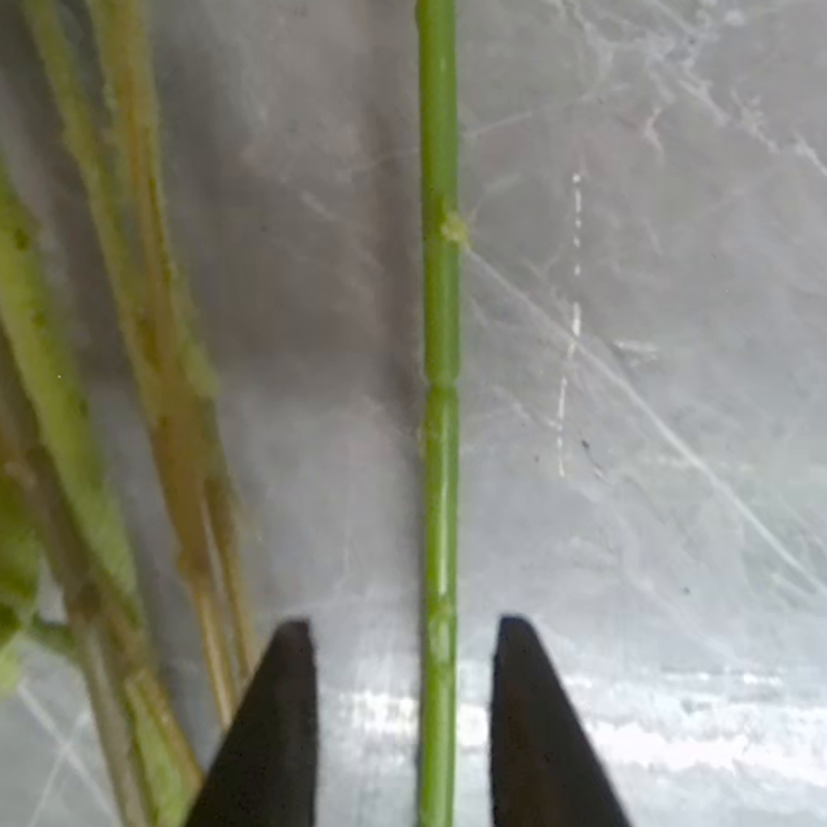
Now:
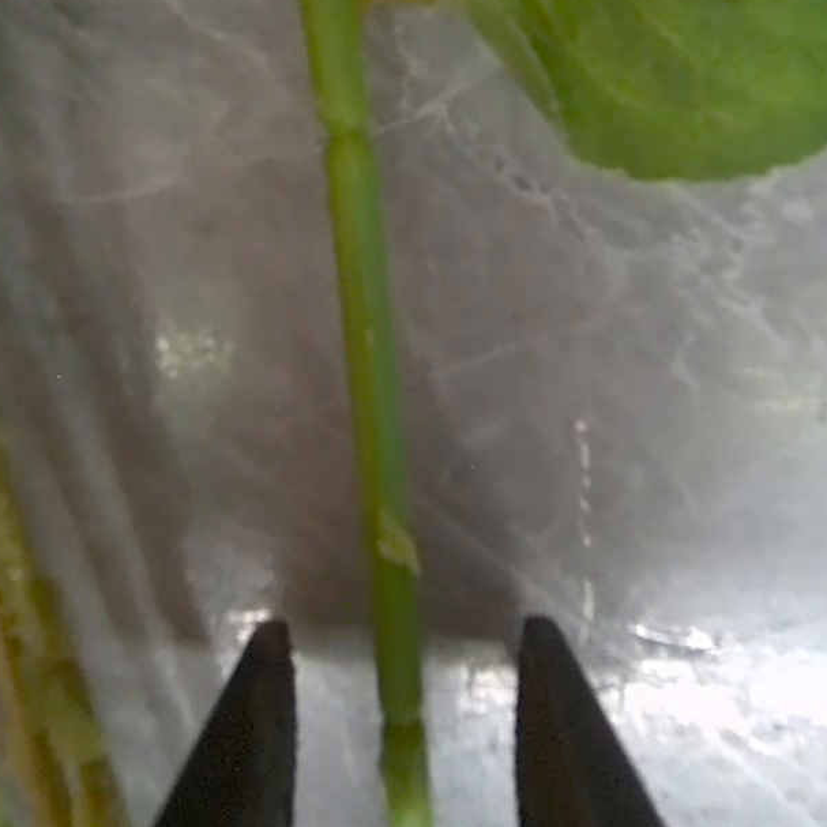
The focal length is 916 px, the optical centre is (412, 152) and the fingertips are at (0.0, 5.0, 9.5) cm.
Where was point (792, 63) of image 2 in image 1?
out of view
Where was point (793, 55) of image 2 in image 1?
out of view
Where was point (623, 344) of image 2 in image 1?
[609, 114]
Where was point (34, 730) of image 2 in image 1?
[148, 397]
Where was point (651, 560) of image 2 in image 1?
[624, 287]
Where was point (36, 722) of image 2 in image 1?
[149, 390]
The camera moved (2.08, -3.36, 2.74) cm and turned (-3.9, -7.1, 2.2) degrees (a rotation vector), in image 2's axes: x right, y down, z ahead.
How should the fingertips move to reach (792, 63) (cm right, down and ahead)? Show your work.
In image 1: out of view, so can't triangulate
Estimated depth ~ 7.8 cm
Right of the camera = (x - centre x) * depth / focal length = (792 - 412) * 7.8 / 916 = 3.2 cm
Down from the camera = (y - centre y) * depth / focal length = (63 - 152) * 7.8 / 916 = -0.8 cm
Offset = (right, down, depth) - fingertips = (3.2, -0.8, 7.8) - (0.0, 5.0, 9.5) = (3.2, -5.8, -1.7) cm
Between the fingers? no
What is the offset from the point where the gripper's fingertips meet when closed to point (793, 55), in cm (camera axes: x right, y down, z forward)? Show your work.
In image 1: out of view, so can't triangulate
Estimated depth ~ 7.8 cm
Right of the camera = (x - centre x) * depth / focal length = (793 - 412) * 7.8 / 916 = 3.2 cm
Down from the camera = (y - centre y) * depth / focal length = (55 - 152) * 7.8 / 916 = -0.8 cm
Offset = (right, down, depth) - fingertips = (3.2, -0.8, 7.8) - (0.0, 5.0, 9.5) = (3.2, -5.8, -1.7) cm
Between the fingers? no
